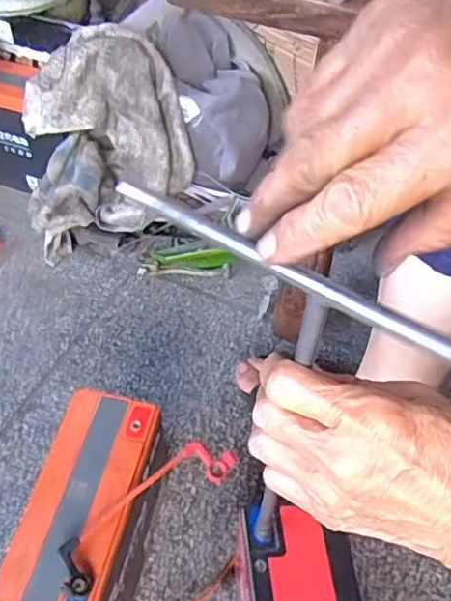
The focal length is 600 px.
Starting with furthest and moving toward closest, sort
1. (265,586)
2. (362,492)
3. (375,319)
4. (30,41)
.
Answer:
(30,41)
(265,586)
(362,492)
(375,319)

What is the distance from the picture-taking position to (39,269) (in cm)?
83.5

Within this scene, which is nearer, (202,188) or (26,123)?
(26,123)

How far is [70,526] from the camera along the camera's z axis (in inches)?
17.24

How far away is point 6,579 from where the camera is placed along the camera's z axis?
42.4 centimetres

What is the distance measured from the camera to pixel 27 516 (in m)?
0.455

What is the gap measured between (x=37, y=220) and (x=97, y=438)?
39.7 centimetres

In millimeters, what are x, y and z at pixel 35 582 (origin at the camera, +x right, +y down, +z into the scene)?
(-136, 201, 416)

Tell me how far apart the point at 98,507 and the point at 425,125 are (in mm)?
372

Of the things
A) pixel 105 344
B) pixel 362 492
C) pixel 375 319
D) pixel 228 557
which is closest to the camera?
pixel 375 319

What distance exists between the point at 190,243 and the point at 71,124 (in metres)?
0.221

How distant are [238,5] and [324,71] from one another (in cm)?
29.8

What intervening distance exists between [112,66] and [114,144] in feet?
0.377

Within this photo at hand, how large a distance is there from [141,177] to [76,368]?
29.9 centimetres

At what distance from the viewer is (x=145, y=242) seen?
849mm

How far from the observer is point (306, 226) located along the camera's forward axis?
0.694 feet

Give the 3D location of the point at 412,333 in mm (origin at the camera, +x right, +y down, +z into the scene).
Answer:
(68, 12, 221)

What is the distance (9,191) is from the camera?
3.080 ft

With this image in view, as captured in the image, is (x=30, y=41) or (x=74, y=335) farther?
(x=30, y=41)

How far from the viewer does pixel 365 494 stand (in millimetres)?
257

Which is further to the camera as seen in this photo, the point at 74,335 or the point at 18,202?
the point at 18,202

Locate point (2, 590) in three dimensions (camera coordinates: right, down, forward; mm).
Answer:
(-162, 210, 420)

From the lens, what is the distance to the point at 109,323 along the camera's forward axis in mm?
777
